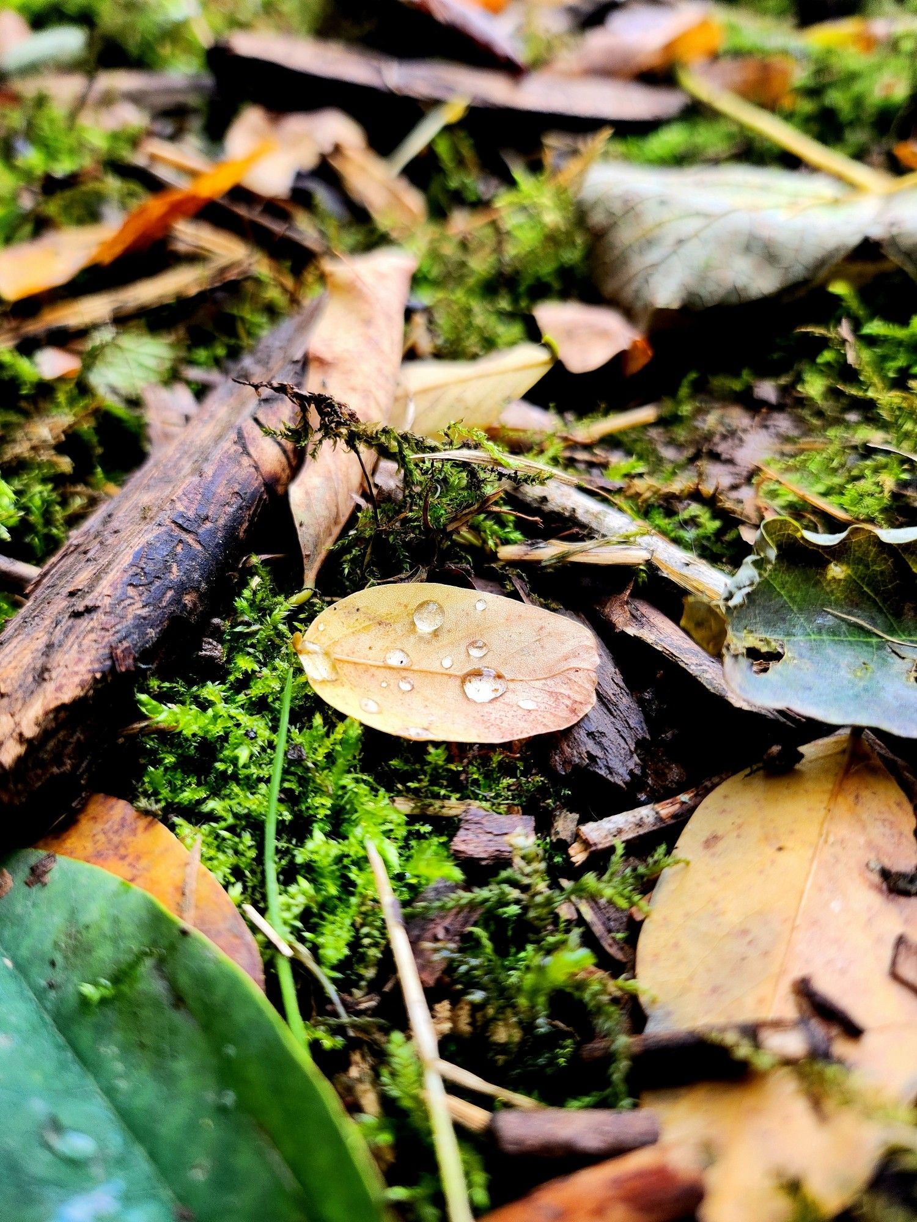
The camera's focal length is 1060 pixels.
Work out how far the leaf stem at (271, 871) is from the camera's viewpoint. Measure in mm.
112mm
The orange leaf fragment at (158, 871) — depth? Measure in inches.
4.5in
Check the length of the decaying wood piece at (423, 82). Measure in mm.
98mm
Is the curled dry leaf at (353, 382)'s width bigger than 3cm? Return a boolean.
false
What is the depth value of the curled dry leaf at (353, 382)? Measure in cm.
14.8cm
